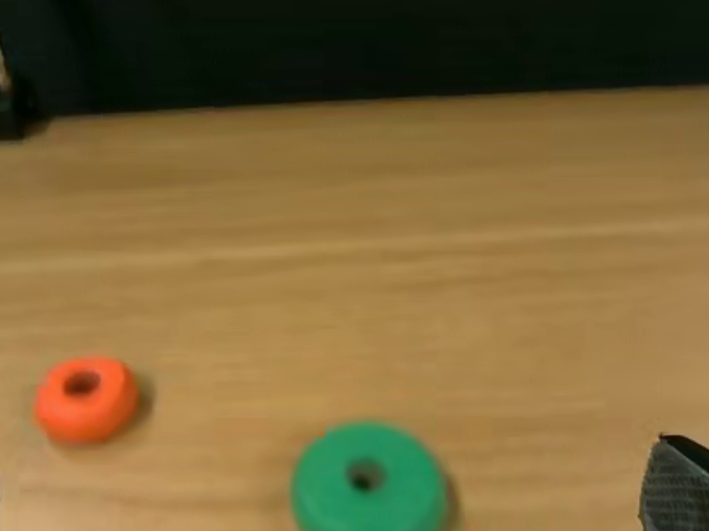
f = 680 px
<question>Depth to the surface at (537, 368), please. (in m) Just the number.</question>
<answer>0.337</answer>
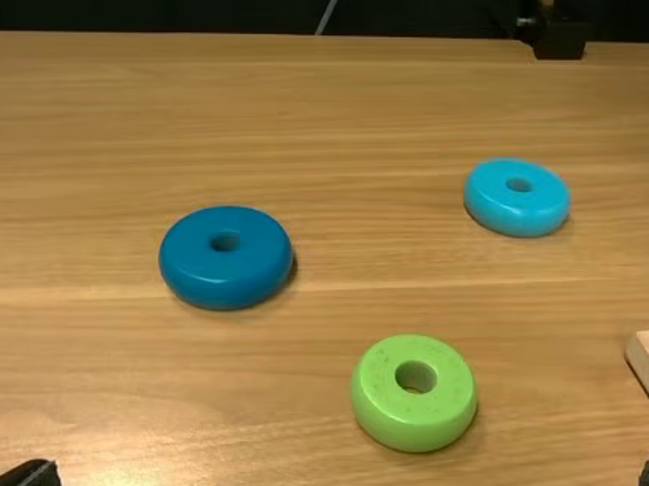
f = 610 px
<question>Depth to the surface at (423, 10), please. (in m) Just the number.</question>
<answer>0.660</answer>
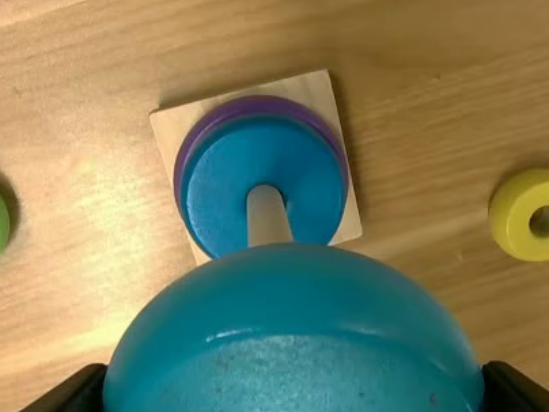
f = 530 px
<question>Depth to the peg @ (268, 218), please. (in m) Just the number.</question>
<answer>0.172</answer>
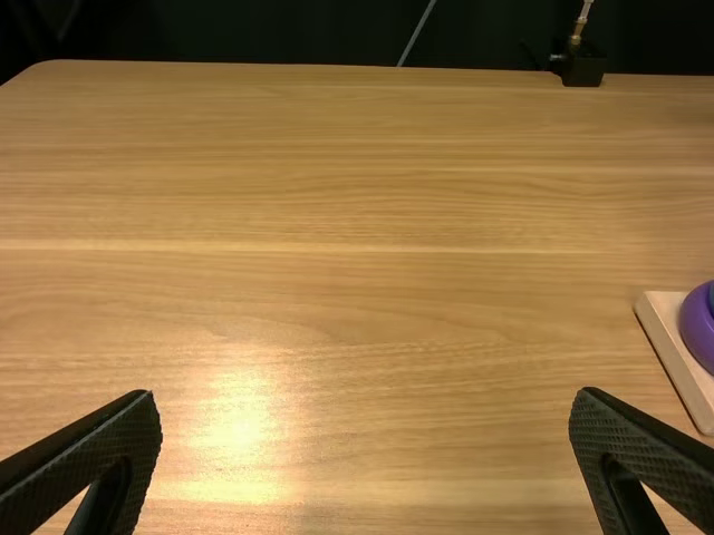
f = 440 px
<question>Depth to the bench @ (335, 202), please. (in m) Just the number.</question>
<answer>0.350</answer>
